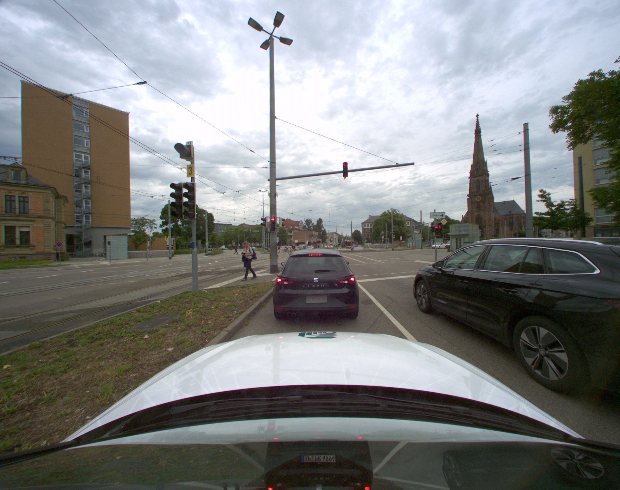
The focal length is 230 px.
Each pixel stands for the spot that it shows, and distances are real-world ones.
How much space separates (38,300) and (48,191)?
132 ft

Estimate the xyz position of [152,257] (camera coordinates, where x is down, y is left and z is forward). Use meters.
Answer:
(2.74, 33.02, 47.26)

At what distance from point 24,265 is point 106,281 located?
86.6 ft

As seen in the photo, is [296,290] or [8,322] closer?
[296,290]

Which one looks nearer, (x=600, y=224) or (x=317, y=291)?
(x=317, y=291)

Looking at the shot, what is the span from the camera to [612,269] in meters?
2.10

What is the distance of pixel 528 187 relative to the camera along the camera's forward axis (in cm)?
1735

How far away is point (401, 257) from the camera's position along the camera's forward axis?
27.4 metres

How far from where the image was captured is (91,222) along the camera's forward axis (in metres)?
56.7

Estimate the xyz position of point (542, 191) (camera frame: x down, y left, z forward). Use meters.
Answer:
(-4.64, -20.41, 20.79)

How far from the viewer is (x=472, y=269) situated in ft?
12.2

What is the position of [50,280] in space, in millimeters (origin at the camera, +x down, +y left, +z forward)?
(2104, 15469, 13588)

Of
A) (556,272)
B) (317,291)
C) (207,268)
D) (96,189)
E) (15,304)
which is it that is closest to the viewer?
(556,272)

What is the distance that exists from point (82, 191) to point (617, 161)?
91316mm

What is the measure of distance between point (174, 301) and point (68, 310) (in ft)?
8.59

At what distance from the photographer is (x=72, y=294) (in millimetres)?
8472

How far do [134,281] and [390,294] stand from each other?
12.3 m

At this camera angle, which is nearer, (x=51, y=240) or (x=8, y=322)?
(x=8, y=322)

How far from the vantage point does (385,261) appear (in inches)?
867

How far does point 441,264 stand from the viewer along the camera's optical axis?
4.70m

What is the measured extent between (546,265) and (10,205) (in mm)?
59547

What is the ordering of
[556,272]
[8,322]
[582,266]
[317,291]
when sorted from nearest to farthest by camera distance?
[582,266] → [556,272] → [317,291] → [8,322]

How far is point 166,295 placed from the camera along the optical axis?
7.92 m
